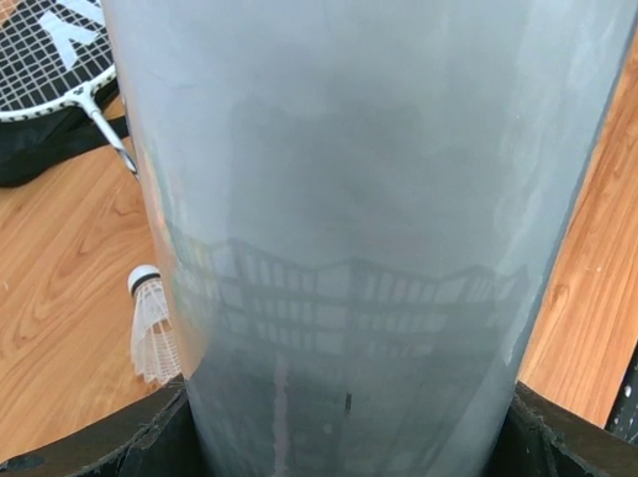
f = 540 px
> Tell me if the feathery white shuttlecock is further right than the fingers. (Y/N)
N.
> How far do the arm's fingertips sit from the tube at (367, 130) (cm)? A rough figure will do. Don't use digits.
Ten centimetres.
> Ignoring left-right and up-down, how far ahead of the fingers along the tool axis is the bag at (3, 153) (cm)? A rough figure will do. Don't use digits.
Twenty-five centimetres.
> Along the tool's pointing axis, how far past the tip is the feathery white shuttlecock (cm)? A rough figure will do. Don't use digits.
Ten centimetres.
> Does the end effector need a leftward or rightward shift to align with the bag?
Left.
